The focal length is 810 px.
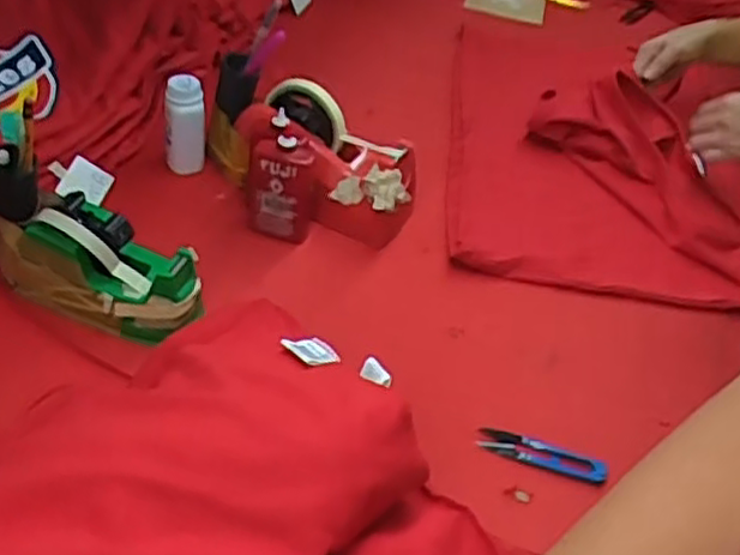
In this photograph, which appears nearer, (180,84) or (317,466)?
(317,466)

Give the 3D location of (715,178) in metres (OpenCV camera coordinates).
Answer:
(0.402, -0.116, 0.938)

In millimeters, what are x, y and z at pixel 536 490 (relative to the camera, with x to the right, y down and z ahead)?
(129, 165, 626)

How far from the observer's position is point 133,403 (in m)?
0.51

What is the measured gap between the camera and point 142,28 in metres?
0.86

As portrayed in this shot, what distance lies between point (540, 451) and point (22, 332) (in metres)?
0.43

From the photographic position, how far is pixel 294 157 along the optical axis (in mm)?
730

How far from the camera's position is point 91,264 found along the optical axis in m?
0.66

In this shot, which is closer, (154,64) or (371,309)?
(371,309)

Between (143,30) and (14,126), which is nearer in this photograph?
(14,126)

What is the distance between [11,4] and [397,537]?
69.3 centimetres

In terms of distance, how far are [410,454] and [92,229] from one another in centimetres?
31.9

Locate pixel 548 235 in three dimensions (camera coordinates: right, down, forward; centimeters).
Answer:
(19.0, -4.5, 86.1)

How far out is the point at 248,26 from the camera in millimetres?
1038

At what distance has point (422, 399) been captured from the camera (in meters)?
0.73

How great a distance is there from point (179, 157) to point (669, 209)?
1.779 feet

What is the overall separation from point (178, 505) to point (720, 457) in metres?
0.29

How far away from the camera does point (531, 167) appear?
3.094ft

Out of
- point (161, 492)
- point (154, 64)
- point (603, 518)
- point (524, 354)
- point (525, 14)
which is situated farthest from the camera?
point (525, 14)

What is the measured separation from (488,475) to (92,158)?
502mm

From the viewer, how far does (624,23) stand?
130.4 centimetres

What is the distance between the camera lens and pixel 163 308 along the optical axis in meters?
0.66

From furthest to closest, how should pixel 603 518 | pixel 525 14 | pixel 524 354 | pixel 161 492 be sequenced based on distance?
pixel 525 14 > pixel 524 354 > pixel 161 492 > pixel 603 518
